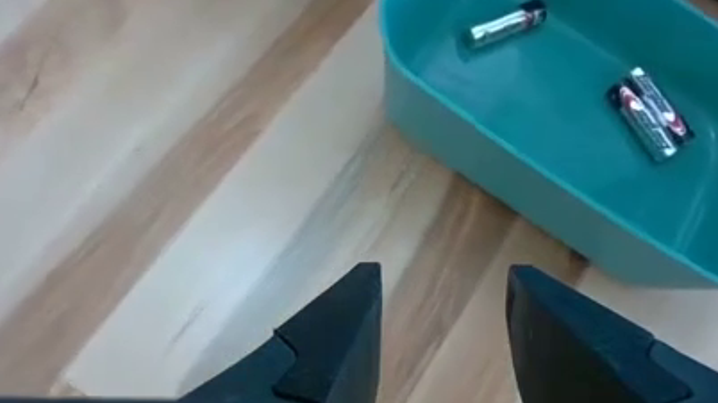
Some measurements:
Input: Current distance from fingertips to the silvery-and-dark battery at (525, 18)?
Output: About 0.245m.
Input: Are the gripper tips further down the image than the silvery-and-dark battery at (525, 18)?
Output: Yes.
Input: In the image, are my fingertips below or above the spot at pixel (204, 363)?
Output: Above.
